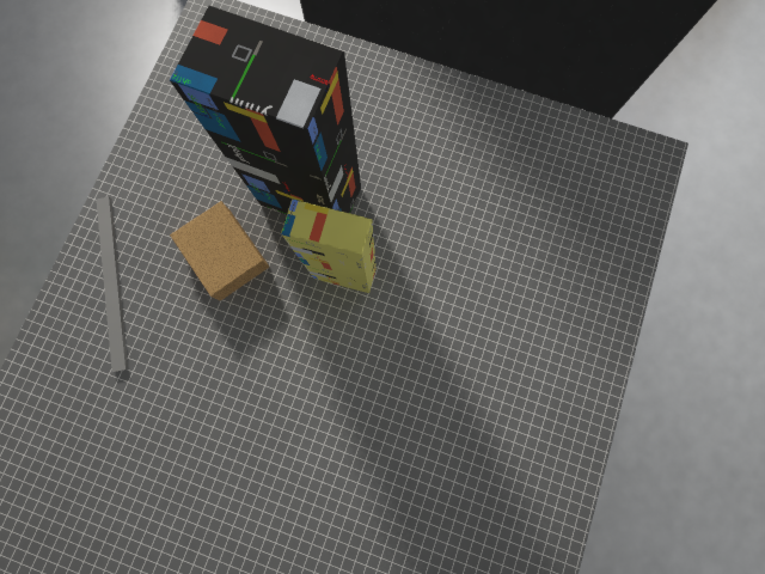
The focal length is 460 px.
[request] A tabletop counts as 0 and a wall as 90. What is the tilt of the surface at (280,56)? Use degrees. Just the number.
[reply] 0
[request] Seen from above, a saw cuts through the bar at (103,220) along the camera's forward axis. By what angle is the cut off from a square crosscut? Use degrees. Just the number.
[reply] 78
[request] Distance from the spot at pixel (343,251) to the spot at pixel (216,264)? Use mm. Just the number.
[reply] 217
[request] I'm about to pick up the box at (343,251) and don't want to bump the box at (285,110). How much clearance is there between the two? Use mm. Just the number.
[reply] 30
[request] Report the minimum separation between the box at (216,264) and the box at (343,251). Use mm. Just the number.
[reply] 57
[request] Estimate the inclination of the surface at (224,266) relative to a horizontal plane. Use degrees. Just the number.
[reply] 0
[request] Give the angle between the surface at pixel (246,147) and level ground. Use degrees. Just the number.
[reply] 90
